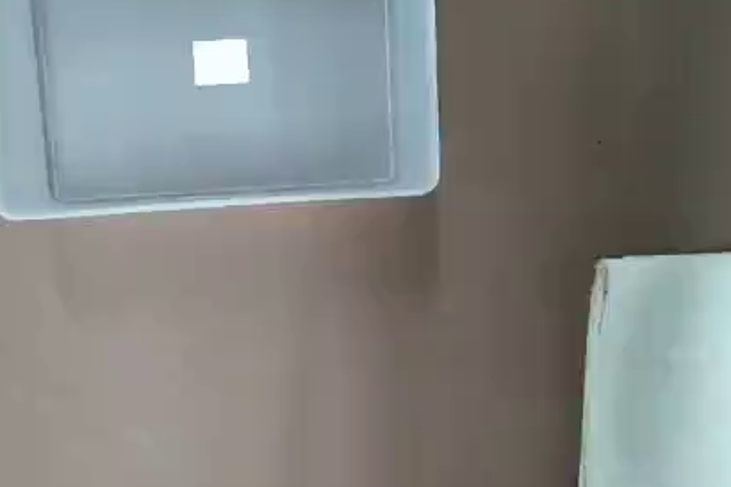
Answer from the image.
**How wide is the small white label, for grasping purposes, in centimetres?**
It's about 4.5 cm across.

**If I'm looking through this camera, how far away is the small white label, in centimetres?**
Looks like 57.9 cm.

